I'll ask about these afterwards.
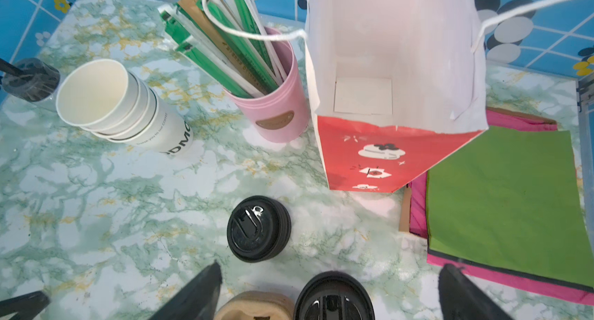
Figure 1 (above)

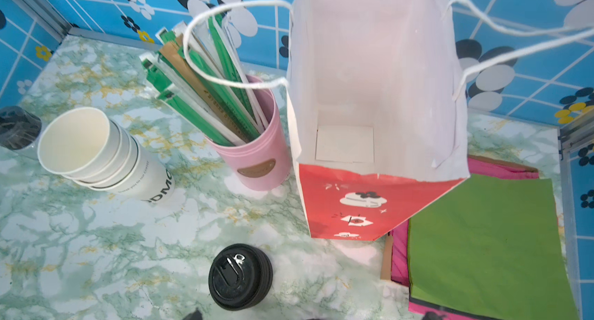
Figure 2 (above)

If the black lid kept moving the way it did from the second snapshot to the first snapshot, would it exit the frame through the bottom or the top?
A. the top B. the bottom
A.

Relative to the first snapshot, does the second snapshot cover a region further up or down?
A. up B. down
A.

